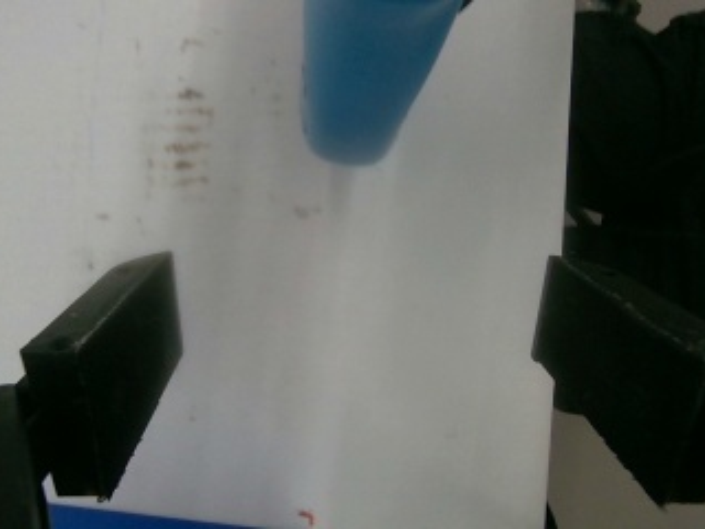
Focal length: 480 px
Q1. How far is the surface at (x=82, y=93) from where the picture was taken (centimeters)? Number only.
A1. 29

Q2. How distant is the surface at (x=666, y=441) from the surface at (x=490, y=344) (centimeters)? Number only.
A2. 23

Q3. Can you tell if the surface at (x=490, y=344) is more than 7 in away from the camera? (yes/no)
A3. Yes

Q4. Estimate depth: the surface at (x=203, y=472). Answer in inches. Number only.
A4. 11

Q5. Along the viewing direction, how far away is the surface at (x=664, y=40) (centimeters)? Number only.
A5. 44

